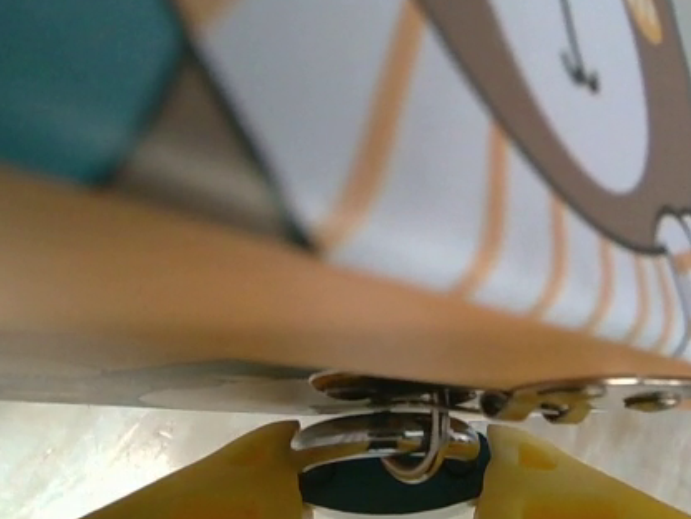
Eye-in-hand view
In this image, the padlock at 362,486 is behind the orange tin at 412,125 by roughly 1.2 inches.
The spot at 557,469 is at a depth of 3.0 inches.
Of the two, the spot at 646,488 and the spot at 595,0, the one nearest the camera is the spot at 595,0.
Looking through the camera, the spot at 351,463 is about 3.1 inches away.
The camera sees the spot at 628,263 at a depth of 2.5 inches.
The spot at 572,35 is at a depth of 2.7 inches.
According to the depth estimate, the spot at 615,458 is 11.4 inches from the camera.
